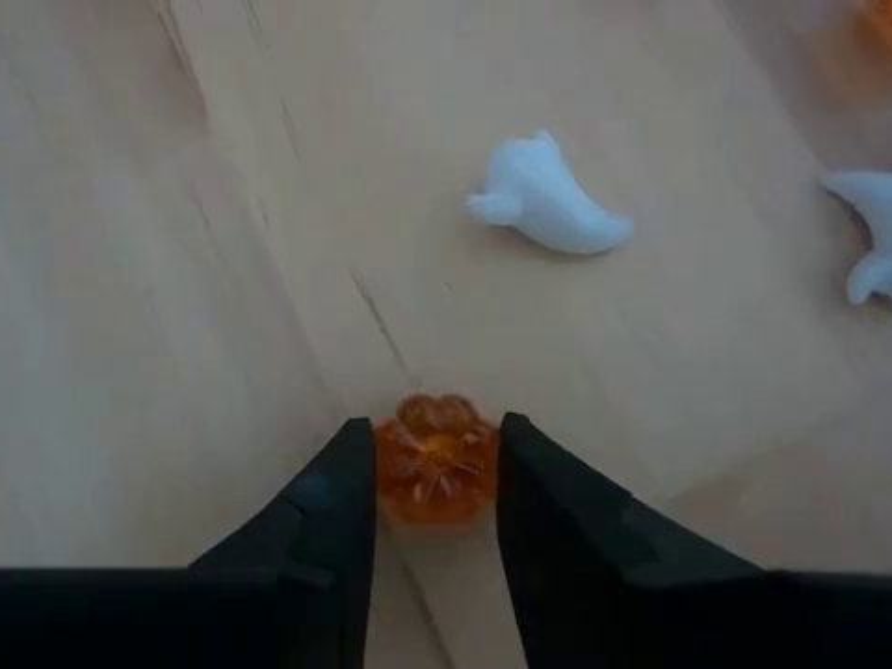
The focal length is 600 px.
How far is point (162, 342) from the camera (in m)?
0.12
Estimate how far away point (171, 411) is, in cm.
11.3
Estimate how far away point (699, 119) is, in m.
0.12
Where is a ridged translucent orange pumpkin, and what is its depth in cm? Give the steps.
Pixel: (433, 461)
Endpoints: (436, 396), (436, 524)
Size in the image = 524 − 396 = 128 px
Physical size ≈ 2.2 cm
Depth = focal length × physical size ÷ size in the image = 600 × 2.2 ÷ 128 = 10.3 cm
